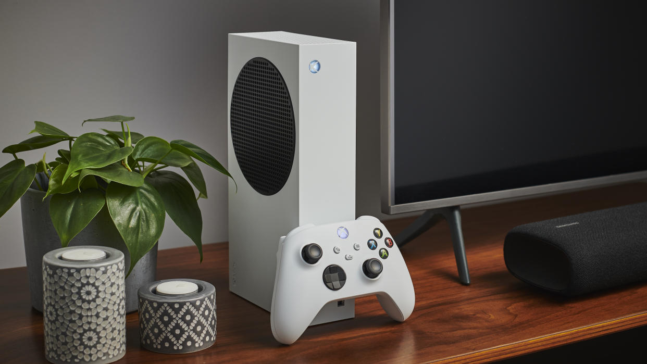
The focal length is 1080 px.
(1) Work out how far the cylindrical candle holder at pixel column 177, row 315 is from the camera's viewpoint.
Solution: 38.8 inches
(2) distance camera the white xbox controller at pixel column 337, row 273
Solution: 40.6 inches
(3) i need the depth for the xbox series s console at pixel column 286, row 150
Solution: 41.4 inches
